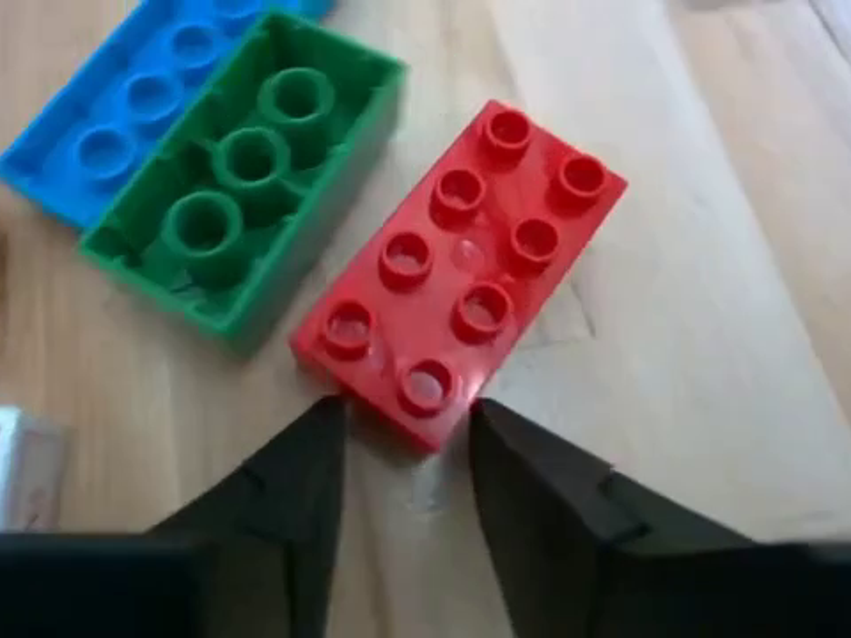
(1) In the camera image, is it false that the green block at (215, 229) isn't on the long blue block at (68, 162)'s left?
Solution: no
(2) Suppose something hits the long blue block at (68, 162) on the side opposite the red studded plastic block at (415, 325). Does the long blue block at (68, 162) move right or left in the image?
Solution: right
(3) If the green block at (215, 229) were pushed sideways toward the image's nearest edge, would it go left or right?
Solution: left
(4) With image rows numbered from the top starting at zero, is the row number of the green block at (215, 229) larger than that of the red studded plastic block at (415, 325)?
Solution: no
